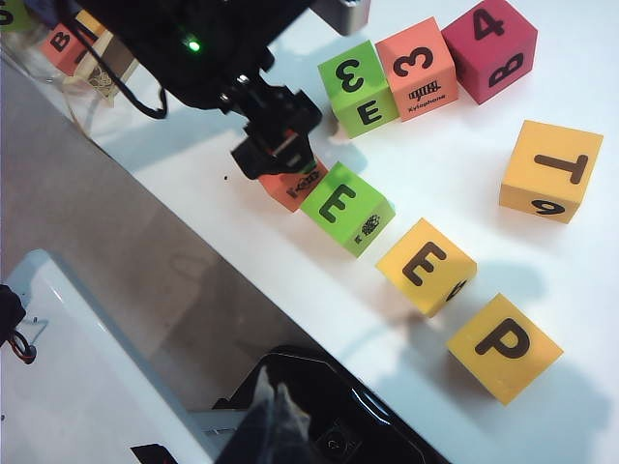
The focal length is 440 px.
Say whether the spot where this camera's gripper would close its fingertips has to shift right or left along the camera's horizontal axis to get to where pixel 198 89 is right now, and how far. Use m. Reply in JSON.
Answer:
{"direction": "left", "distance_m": 0.058}

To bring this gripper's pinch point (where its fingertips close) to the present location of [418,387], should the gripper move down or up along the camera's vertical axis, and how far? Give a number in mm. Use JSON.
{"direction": "down", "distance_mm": 83}

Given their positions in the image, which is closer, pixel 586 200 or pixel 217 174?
pixel 586 200

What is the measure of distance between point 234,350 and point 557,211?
106.6 cm

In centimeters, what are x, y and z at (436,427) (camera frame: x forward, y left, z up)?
(32.6, -9.0, -14.6)

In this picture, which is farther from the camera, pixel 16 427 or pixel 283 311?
pixel 16 427

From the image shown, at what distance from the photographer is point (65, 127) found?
1.72m

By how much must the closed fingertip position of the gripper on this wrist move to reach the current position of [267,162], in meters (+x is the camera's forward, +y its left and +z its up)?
(0.174, 0.020, 0.079)

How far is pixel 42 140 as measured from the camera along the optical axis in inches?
69.02

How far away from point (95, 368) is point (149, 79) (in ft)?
1.08

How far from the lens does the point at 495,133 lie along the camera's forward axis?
36.5 cm

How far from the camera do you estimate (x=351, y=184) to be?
0.34m

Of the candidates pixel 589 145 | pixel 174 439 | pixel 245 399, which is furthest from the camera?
pixel 245 399

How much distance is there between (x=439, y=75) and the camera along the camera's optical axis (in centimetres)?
34.5

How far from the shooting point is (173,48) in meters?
0.23

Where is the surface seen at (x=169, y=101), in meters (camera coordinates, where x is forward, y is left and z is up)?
(0.505, 0.166, 0.148)

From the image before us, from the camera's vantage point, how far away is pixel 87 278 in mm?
1492

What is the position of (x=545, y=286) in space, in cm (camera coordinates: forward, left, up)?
(32.4, -16.9, -4.1)

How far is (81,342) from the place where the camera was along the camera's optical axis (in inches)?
18.19

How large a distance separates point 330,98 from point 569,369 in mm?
272

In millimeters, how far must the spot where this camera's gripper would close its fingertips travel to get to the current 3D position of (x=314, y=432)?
958

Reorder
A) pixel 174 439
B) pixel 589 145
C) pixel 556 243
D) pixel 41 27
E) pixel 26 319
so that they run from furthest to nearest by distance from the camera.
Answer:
pixel 41 27
pixel 26 319
pixel 174 439
pixel 556 243
pixel 589 145

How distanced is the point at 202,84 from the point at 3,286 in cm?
38.2

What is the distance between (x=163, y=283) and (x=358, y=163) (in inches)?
44.27

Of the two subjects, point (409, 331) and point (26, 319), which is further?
point (26, 319)

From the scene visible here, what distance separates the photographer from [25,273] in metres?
0.52

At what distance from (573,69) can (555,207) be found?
130 millimetres
